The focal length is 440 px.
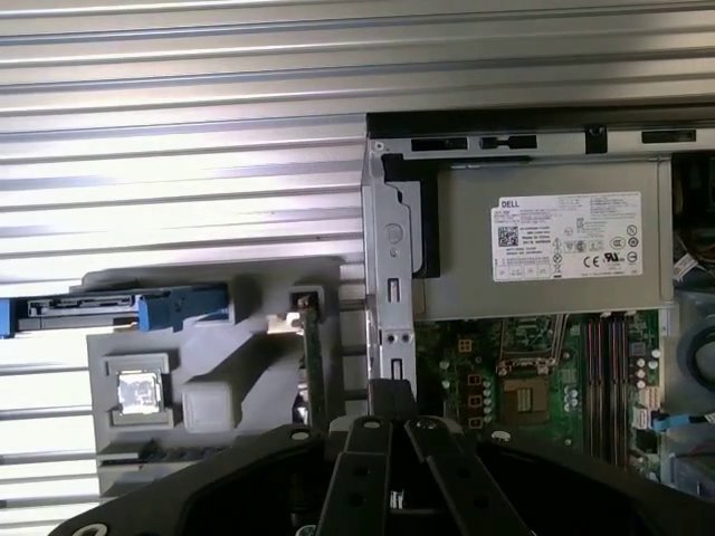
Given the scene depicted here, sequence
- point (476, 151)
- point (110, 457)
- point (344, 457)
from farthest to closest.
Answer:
point (110, 457)
point (476, 151)
point (344, 457)

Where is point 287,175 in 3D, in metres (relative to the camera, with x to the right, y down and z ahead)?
(-0.060, -0.083, 0.374)

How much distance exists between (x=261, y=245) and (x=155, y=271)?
0.094 metres

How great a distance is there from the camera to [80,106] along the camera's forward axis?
370 mm

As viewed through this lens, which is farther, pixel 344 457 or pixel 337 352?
pixel 337 352

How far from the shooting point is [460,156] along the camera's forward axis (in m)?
0.211

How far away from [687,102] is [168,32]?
0.443 m

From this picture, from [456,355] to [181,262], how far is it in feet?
0.807

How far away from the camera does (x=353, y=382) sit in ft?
1.255

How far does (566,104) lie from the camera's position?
371 millimetres

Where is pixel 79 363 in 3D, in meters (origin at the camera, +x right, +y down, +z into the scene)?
(-0.242, 0.078, 0.380)

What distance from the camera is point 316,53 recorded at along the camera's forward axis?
36.9 cm

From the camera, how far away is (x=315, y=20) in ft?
1.206

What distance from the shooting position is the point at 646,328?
37.2cm

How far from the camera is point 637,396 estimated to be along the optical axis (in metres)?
0.372

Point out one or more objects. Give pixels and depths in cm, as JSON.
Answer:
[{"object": "ram", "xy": [313, 362], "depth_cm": 31.2}]

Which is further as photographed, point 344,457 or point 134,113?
point 134,113
